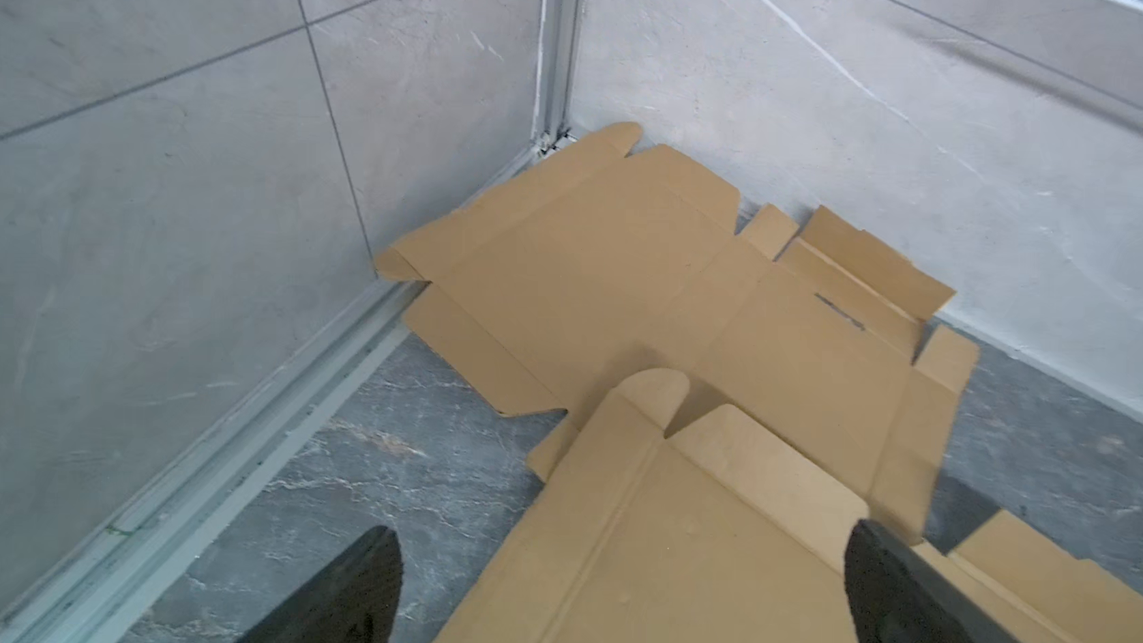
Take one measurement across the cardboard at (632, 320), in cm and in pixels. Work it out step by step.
Actual size: about 48.8 cm
Opposite edges: (423, 227), (941, 457)
Size in the image = sqrt((941 - 423)^2 + (457 - 227)^2) = 567 px
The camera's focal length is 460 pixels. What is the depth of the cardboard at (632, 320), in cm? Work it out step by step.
Distance from the camera = focal length * actual size / size in the image = 460 * 48.8 / 567 = 39.6 cm
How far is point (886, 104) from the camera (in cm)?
42.5
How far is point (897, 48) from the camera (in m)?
0.395
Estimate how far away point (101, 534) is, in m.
0.278
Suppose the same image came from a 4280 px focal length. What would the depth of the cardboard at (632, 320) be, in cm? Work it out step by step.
Distance from the camera = focal length * actual size / size in the image = 4280 * 48.8 / 567 = 368.4 cm
